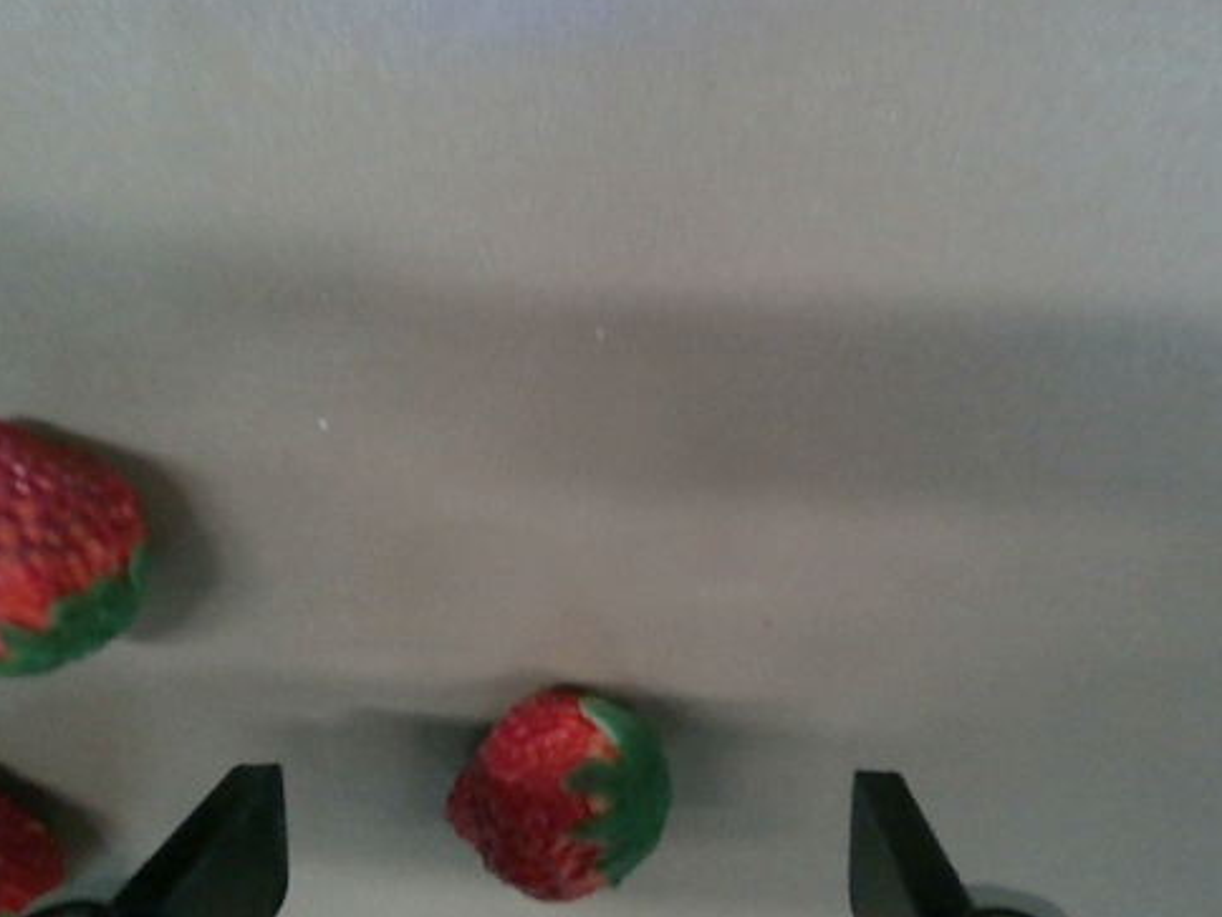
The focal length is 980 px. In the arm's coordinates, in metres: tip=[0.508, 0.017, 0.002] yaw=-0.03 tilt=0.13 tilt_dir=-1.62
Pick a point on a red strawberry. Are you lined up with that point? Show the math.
Red strawberry: at (16, 567)
Where the gripper would land: (578, 794)
Gap right in the picture ≈ -0.075 m
Gap up in the picture ≈ 0.049 m
Picture right, in the arm's axes = (cos(yaw), sin(yaw)) = (cos(-0.03), sin(-0.03)) = (1.000, -0.030)
Picture up, in the arm's axes = (-sin(yaw), cos(yaw)) = (0.030, 1.000)
Move = gap right * picture right + gap up * picture up = -0.075 * (1.000, -0.030) + 0.049 * (0.030, 1.000) = (-0.074, 0.051) m
Goal = tip + move = (0.508, 0.017) + (-0.074, 0.051) = (0.434, 0.068) m
Length of the move = sqrt((-0.074)^2 + 0.051^2) = 0.090 m
Lined up (within 0.02 m)? 0.090 >= 0.02, so no
